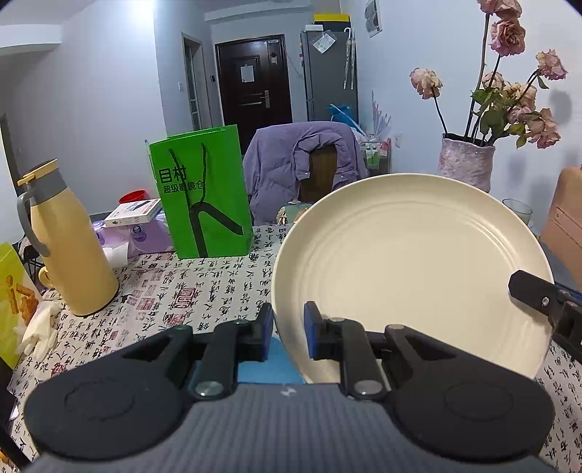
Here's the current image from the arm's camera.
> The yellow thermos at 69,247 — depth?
Approximately 384 mm.
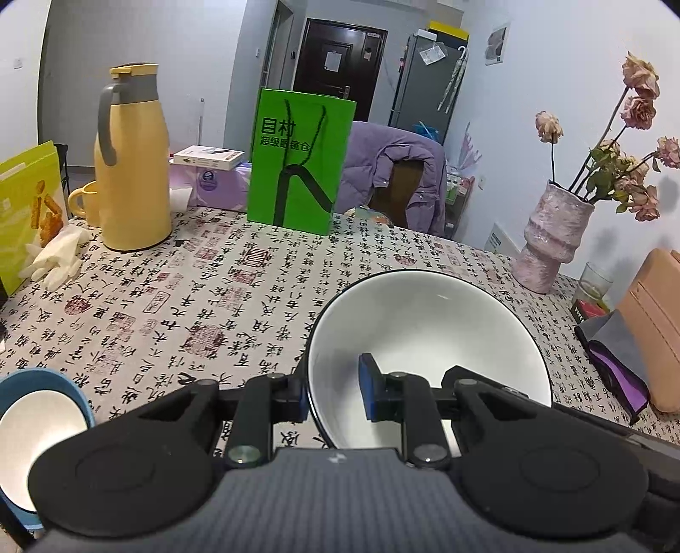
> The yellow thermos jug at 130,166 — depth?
Approximately 391 mm.
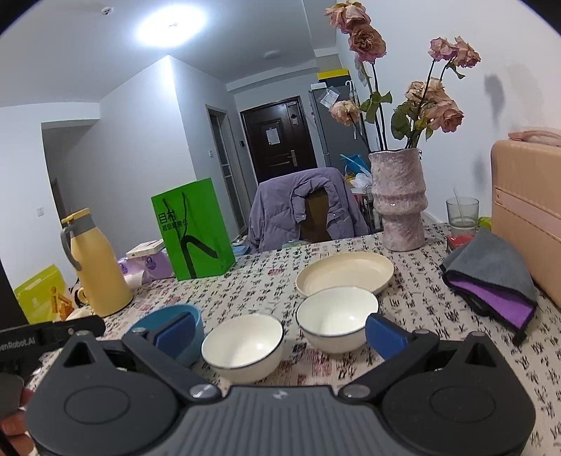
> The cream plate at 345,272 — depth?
Approximately 564 mm.
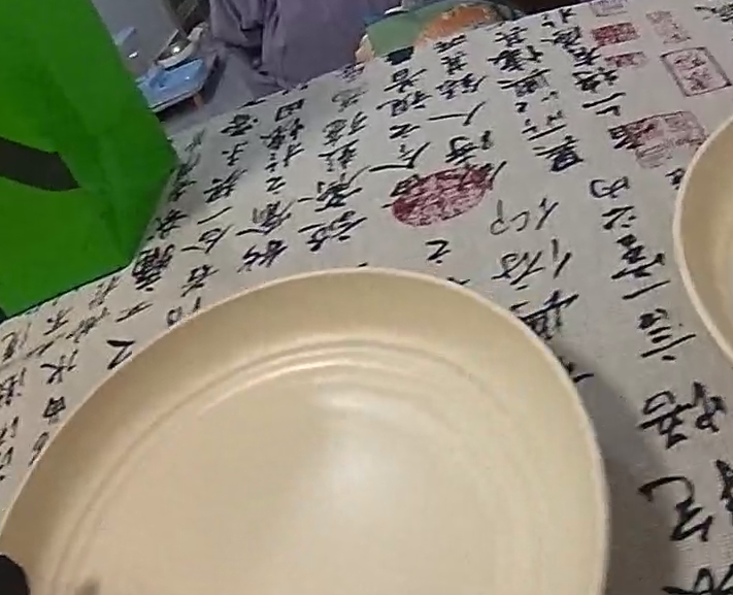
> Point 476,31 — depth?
Approximately 423 mm.
